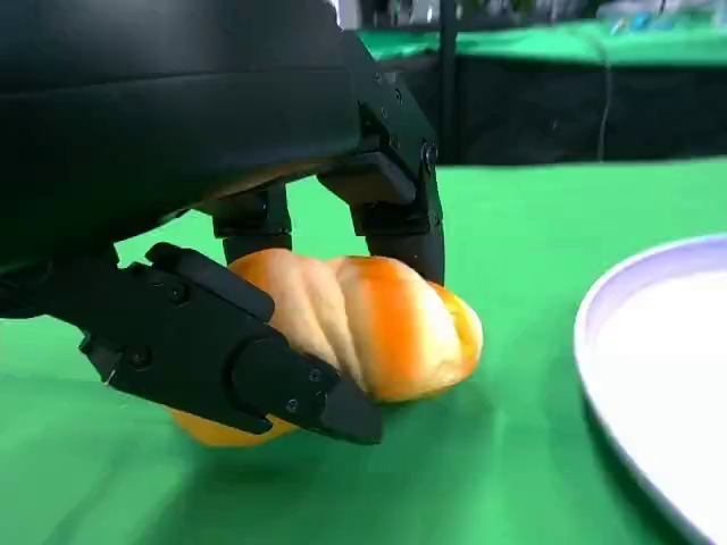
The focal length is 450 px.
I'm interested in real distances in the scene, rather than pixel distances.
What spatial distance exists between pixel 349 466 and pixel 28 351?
18.5 centimetres

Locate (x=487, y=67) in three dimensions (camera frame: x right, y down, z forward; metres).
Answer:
(0.177, -0.311, 0.667)

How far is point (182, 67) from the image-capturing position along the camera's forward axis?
6.1 centimetres

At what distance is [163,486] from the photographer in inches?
5.64

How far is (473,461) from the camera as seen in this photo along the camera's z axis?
141mm

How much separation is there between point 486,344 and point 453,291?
0.048m

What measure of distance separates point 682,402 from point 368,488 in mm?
109

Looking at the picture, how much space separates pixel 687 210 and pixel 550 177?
10.8 centimetres

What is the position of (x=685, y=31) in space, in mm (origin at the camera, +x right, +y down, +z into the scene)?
(475, -367, 665)

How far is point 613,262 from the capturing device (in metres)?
0.248

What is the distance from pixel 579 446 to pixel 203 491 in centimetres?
12.0

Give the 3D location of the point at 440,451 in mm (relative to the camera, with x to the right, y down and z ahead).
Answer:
(23, 58, 146)

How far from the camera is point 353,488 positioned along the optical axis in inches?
5.36

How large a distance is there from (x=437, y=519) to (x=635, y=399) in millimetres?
80

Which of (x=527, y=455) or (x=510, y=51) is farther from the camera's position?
(x=510, y=51)

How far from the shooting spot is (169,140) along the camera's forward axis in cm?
6.0

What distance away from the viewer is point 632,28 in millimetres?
728

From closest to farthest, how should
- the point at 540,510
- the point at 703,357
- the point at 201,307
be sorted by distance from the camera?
the point at 201,307 < the point at 540,510 < the point at 703,357

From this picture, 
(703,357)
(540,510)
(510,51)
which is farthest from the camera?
(510,51)

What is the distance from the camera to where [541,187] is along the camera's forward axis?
0.363m

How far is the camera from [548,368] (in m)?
0.176

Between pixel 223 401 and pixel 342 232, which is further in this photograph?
pixel 342 232

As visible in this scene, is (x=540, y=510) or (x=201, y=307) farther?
(x=540, y=510)
